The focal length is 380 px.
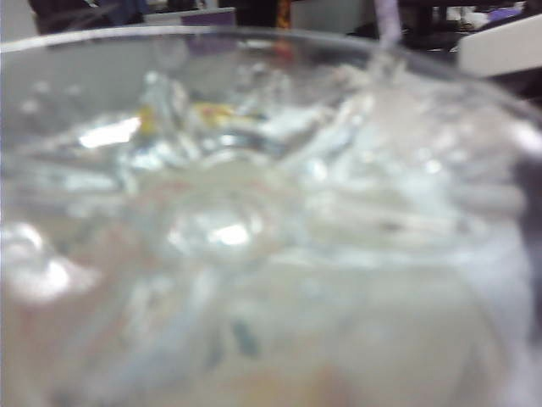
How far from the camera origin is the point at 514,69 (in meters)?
0.150

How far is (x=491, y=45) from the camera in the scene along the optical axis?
15.0 centimetres

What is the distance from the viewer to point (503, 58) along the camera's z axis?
0.492 feet

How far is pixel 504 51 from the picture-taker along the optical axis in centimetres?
14.8
